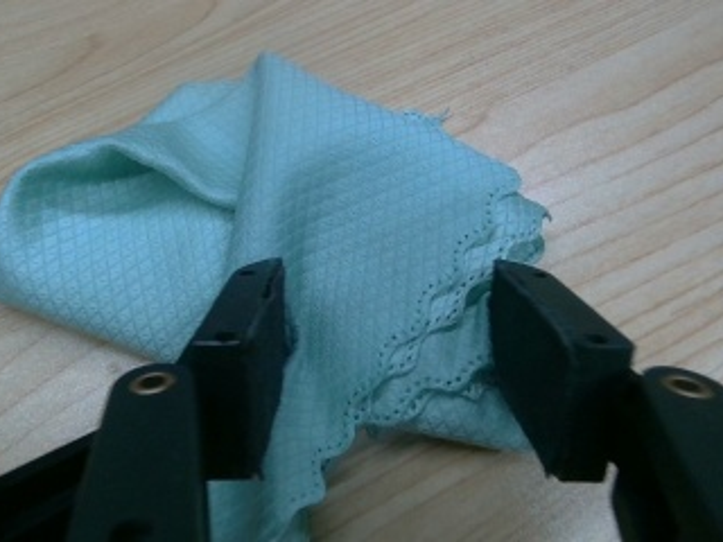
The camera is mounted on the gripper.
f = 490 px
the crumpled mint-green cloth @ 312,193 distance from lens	100 mm
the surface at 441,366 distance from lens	90 mm
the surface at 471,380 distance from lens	90 mm
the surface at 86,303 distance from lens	104 mm
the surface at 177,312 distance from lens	96 mm
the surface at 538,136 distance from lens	143 mm
